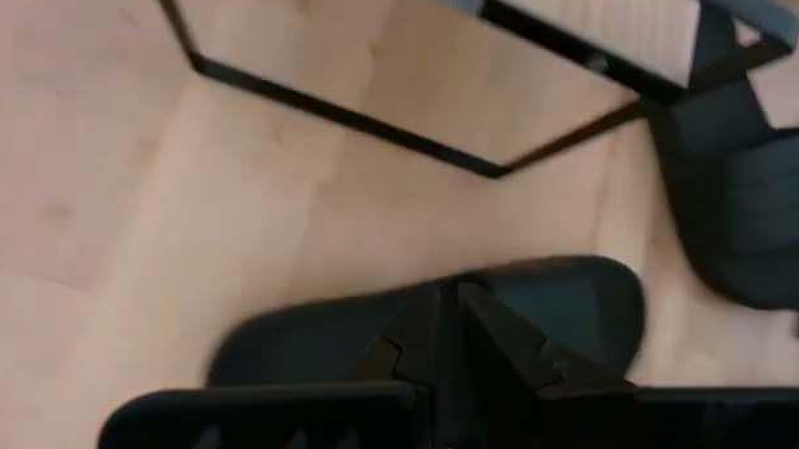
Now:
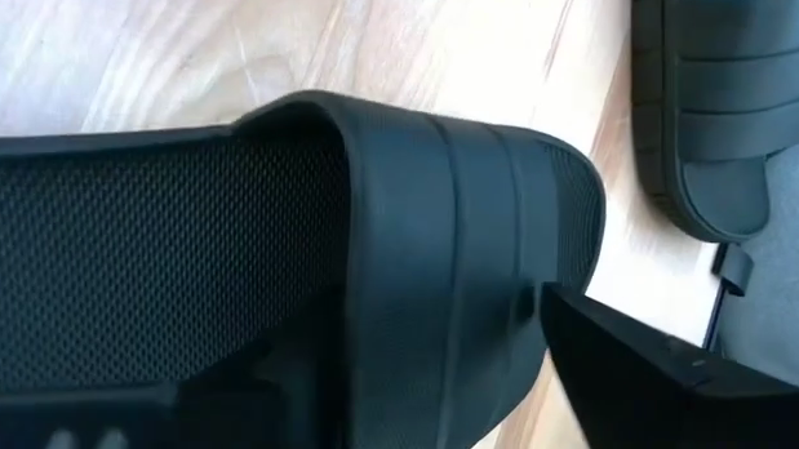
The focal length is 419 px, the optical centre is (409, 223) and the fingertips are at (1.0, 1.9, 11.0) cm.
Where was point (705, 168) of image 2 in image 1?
[743, 257]
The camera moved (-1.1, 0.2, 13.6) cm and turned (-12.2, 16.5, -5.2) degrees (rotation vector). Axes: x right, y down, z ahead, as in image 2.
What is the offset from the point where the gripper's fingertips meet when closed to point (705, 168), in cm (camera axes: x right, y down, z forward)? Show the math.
Same point in image 1: (743, 257)
Lens distortion: small
Without the rotation = (743, 257) rotated by (12.2, -16.5, 5.2) degrees = (579, 189)
Disparity in x = 579 - 705 = -126 px
Pixels from centre = 579 - 409 = 170 px
Depth = (focal length * move right - pixels from centre * move ahead) / disparity = (419 * (-1.1) - 170 * 13.6) / (-126) = (-460.9 - 2312) / (-126) = -2772.9 / (-126) = 22.0 cm
Right of the camera ≈ 15.7 cm
Down from the camera ≈ -2.9 cm
Offset = (right, down, depth) - fingertips = (15.7, -2.9, 22.0) - (1.0, 1.9, 11.0) = (14.7, -4.8, 11.0) cm
Is that point where the fingertips would close? no
